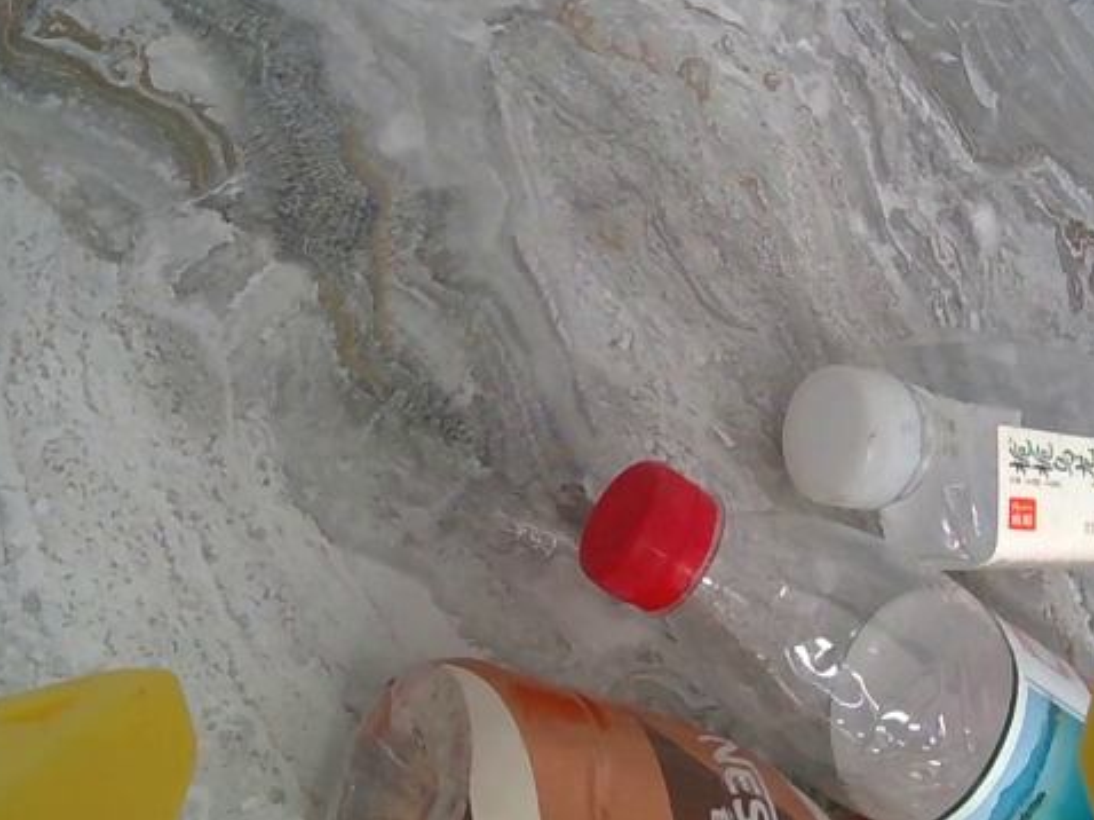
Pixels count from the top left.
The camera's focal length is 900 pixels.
If air were blown at the white cap at <852, 422> from the outside inward toward the photo's middle, which way would the white cap at <852, 422> be pushed, right or left?
Options: right | left
-> left
Towing the white cap at <852, 422> and the brown bottle at <506, 800> away from the lens together, is the brown bottle at <506, 800> the trailing one?
Options: no | yes
-> yes
Suppose a hand passes sideways just in front of the lens, blocking the brown bottle at <506, 800> earlier than the white-capped bottle at <1001, 452>. From which side, left or right, did it enter?
Options: left | right
-> left
Suppose the brown bottle at <506, 800> and the white cap at <852, 422> were shifted, keeping their distances from the camera, so it looked straight through both. Which would be at the back, the brown bottle at <506, 800> or the white cap at <852, 422>?
Options: the brown bottle | the white cap
-> the white cap
If the red cap at <648, 541> tows the white-capped bottle at <1001, 452> behind it, which way is the pair heading in the image, right or left?
Options: left | right
-> left
The white cap at <852, 422> sits toward which compass direction, east or west, if this photo was taken with the camera level and looking north?
Options: east | west
-> east
